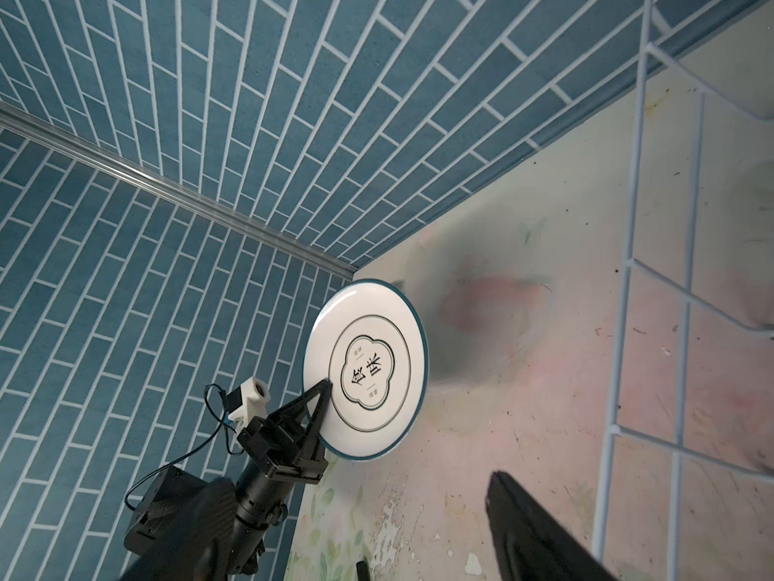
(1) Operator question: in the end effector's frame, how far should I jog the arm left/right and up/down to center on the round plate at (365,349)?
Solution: right 1.5 cm, then down 11.8 cm
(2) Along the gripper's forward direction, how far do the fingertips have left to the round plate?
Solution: about 24.0 cm
